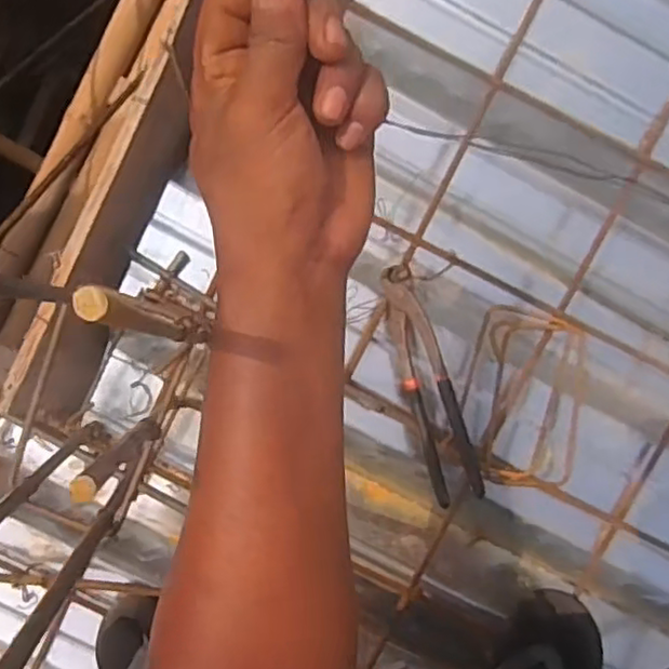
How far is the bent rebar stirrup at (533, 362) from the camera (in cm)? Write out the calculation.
Endpoints: (522, 308), (522, 486)
Real size ~ 17.3 cm
Size in pixels = 486 - 308 = 178 px
Focal length ~ 700 px
Depth = focal length * real size / size in pixels = 700 * 17.3 / 178 = 68.0 cm
